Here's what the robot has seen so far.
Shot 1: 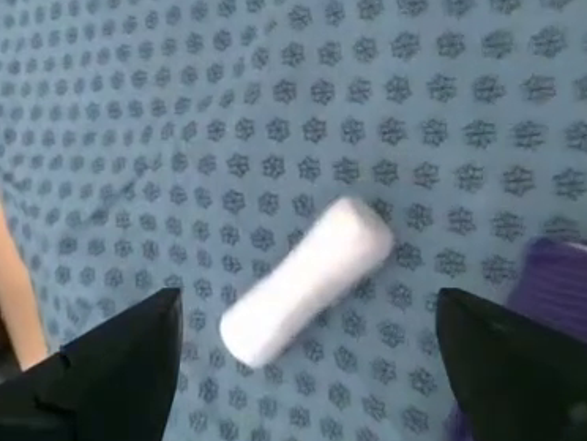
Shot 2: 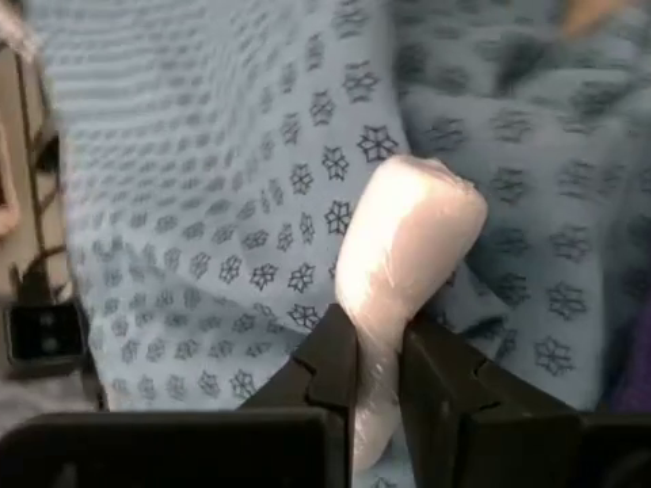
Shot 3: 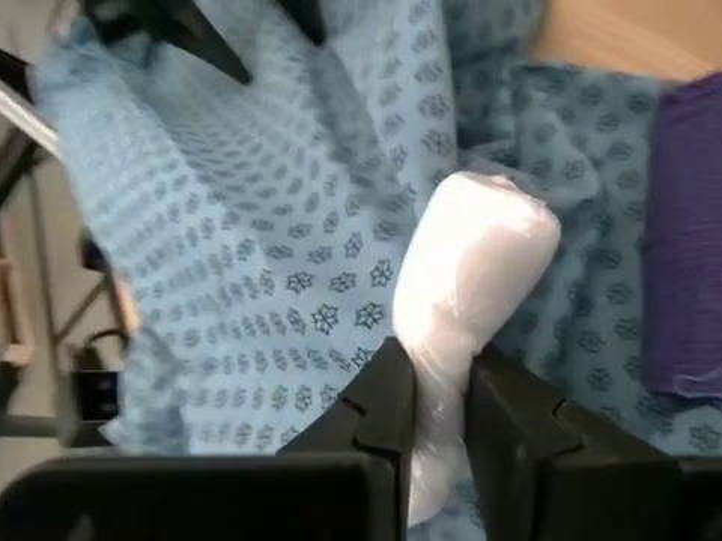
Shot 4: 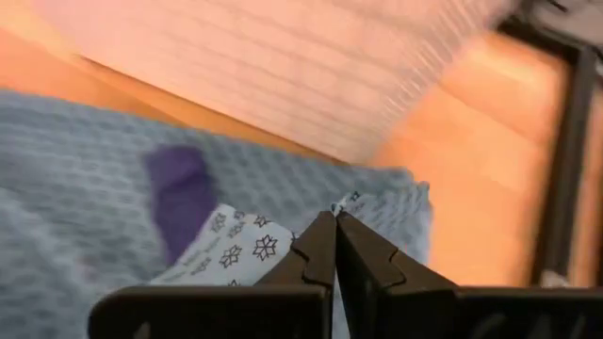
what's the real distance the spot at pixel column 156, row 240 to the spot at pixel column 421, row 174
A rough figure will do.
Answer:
24 centimetres
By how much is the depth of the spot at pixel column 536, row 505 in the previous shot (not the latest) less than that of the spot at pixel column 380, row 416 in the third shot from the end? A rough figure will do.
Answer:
4 centimetres
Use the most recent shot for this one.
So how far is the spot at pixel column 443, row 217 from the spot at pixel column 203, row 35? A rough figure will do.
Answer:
25 centimetres
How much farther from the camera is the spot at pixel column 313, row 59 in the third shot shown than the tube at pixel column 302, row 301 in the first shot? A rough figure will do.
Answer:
7 centimetres
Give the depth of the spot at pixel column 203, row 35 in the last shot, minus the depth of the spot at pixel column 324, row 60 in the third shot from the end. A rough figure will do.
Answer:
3 centimetres
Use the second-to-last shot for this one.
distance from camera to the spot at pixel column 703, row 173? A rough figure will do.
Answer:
17 centimetres
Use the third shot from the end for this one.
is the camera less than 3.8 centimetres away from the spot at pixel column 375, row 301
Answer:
No
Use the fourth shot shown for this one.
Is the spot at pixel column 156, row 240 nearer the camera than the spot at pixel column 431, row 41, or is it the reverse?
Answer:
The spot at pixel column 431, row 41
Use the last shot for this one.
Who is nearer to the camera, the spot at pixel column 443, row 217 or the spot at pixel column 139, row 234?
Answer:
The spot at pixel column 139, row 234
